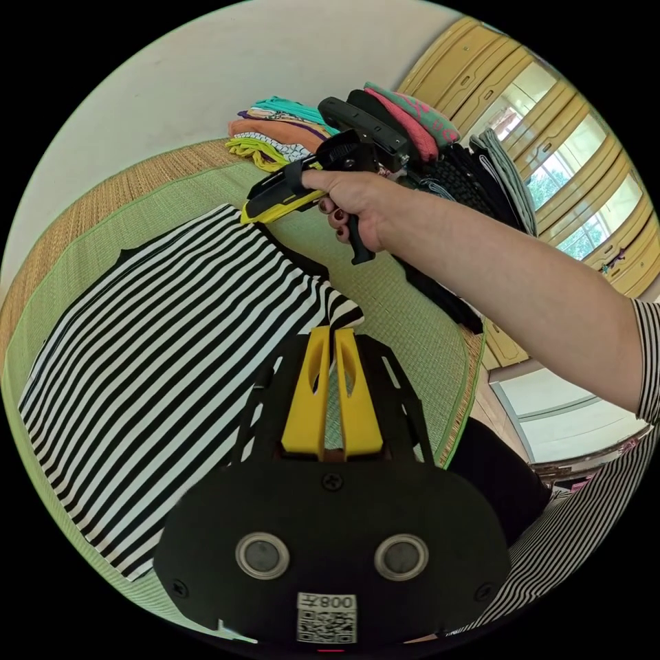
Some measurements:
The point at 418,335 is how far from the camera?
The depth is 0.253 metres.
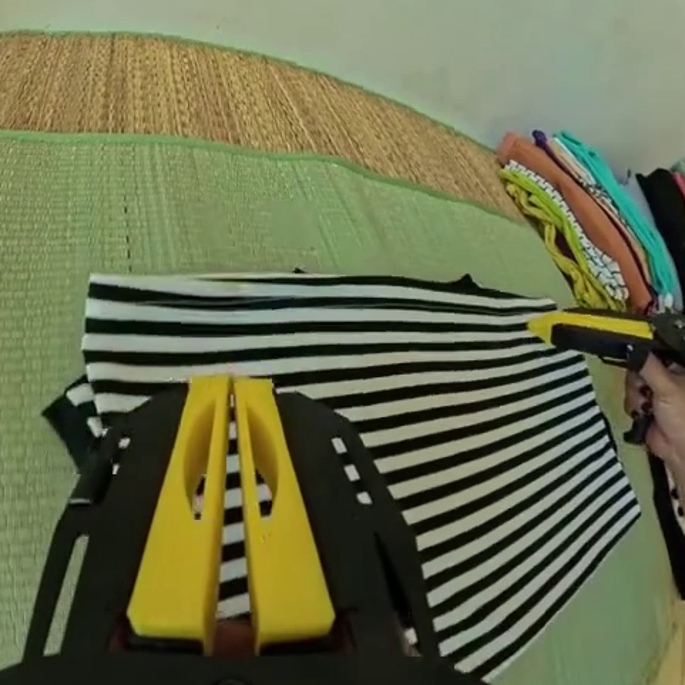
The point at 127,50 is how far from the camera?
The depth is 0.362 metres.
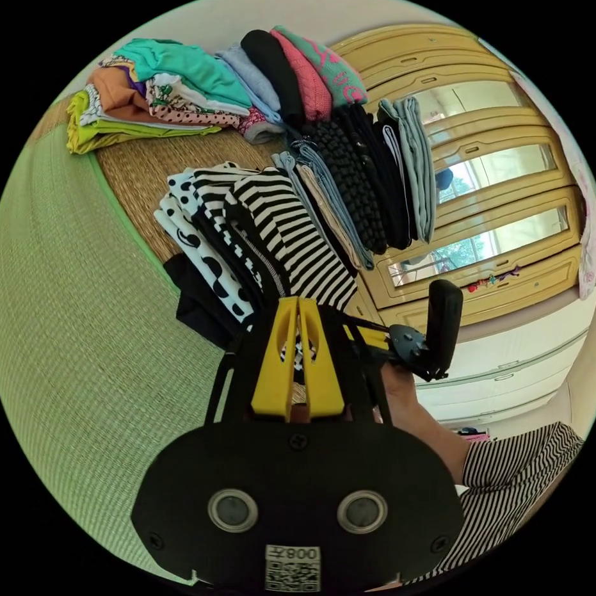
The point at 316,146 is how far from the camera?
The depth is 0.293 metres.
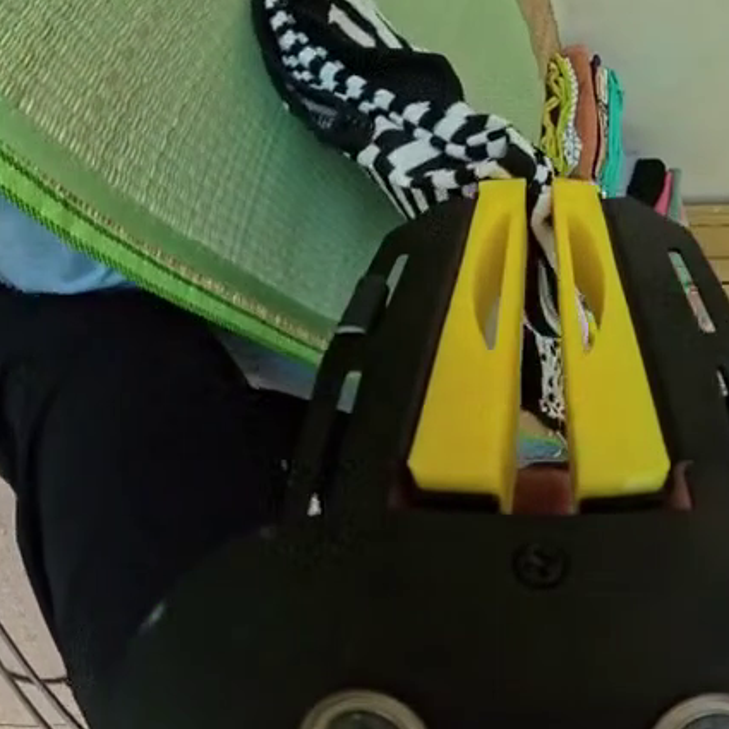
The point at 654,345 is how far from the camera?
The depth is 0.072 metres.
